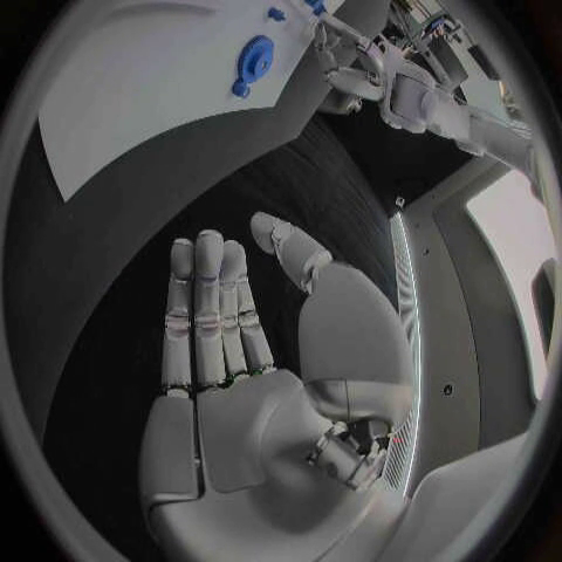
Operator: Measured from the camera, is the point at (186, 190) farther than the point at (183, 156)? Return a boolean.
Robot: True
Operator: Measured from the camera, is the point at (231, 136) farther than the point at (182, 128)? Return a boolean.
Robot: True
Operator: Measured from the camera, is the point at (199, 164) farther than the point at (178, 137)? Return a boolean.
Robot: True
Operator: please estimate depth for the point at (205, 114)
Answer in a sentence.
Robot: Along the camera's viewing axis, the point at (205, 114) is 15.7 centimetres out.
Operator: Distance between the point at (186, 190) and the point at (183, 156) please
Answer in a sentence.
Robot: The real-world distance between the point at (186, 190) and the point at (183, 156) is approximately 8.0 centimetres.
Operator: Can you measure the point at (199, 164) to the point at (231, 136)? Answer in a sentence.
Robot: The straight-line distance between the point at (199, 164) and the point at (231, 136) is 8.0 centimetres.
